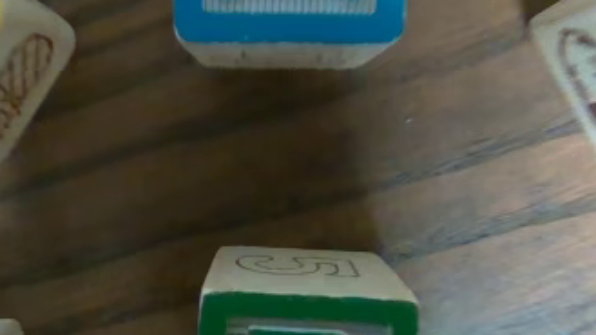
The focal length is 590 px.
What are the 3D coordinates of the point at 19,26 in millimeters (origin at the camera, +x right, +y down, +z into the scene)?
(-39, -20, 80)

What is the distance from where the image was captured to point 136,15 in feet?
0.344

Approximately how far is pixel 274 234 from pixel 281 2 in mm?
47

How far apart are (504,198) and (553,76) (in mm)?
24

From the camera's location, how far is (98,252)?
10.7 cm

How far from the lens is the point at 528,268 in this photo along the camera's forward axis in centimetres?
11.2

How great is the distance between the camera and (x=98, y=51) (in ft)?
0.344

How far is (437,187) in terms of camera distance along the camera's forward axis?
0.110 meters

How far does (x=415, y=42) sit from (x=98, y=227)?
0.067 meters

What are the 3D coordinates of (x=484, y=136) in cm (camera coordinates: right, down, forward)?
(3.4, -0.6, 11.0)

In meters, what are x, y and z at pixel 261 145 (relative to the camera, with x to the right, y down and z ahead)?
(-0.007, -0.004, 0.108)

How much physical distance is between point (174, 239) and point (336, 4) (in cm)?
5.4

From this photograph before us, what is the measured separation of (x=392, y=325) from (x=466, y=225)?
37 mm

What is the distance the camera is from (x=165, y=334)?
10.9 cm

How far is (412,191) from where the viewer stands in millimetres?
110

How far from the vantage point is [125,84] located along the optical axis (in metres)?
0.106

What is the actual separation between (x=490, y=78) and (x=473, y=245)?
0.031 metres

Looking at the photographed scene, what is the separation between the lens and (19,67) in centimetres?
8.7
